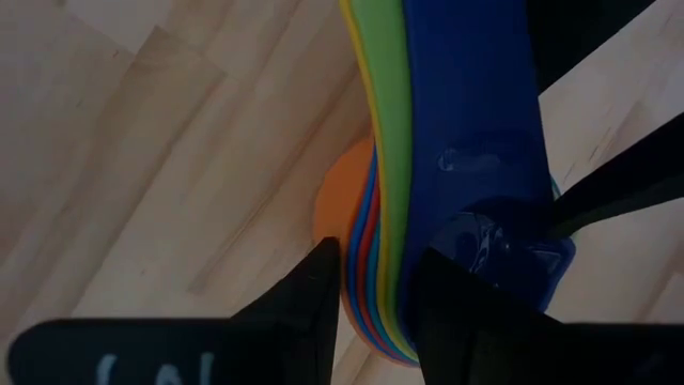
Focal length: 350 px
[request] Is the orange cup @ <337, 198> or the dark blue cup @ <469, 127> nearer my end effector?
[reply] the orange cup
